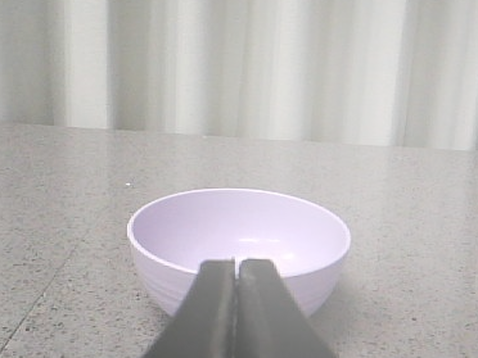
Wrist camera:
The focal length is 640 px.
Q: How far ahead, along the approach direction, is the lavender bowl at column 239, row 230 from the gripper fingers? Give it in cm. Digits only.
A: 28.4
